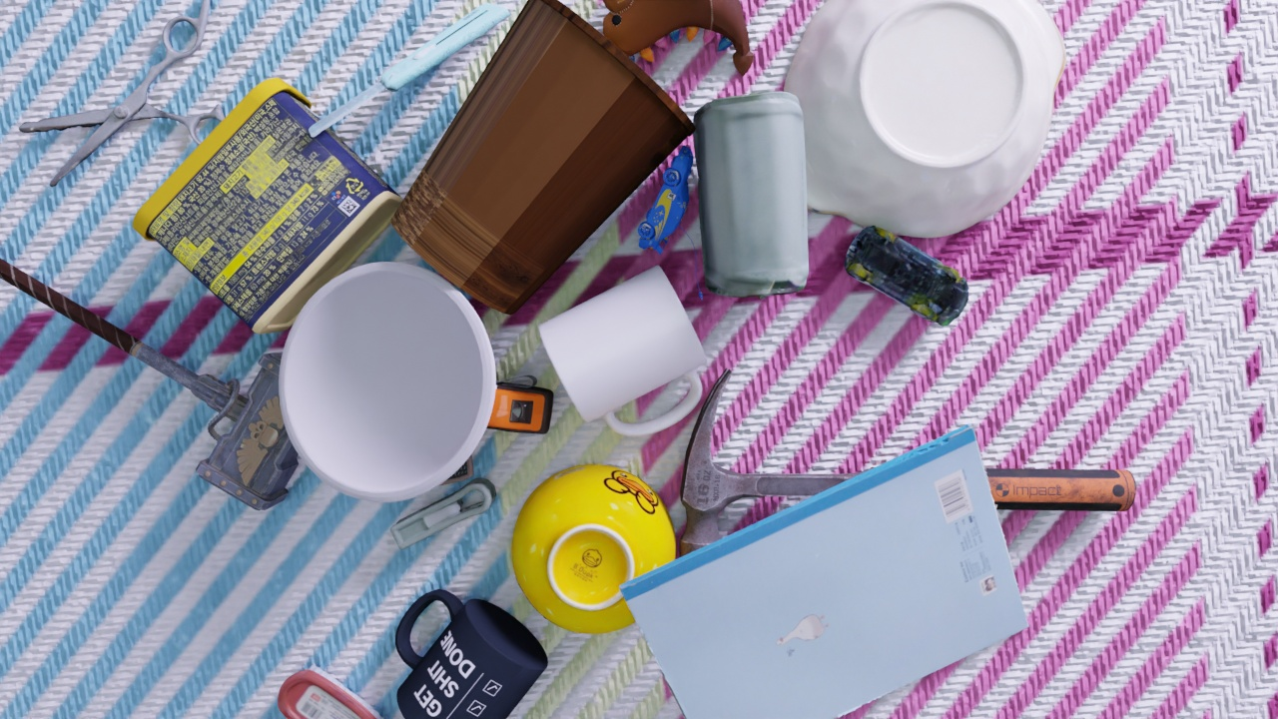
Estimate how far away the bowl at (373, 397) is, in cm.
58.6
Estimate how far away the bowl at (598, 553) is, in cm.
62.7
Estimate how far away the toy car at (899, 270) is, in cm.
63.8
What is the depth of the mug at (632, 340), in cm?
62.5
